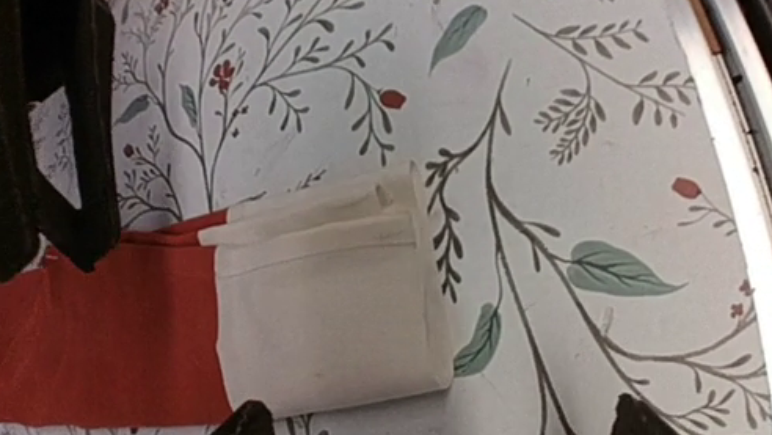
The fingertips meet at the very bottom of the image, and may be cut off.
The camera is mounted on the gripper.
What advance is still needed to bring the fingertips level with the cloth near (295, 302)?
6.2 cm
What is the lateral distance, with direction, from the gripper tips to the cloth near (295, 302)?
4.6 cm left
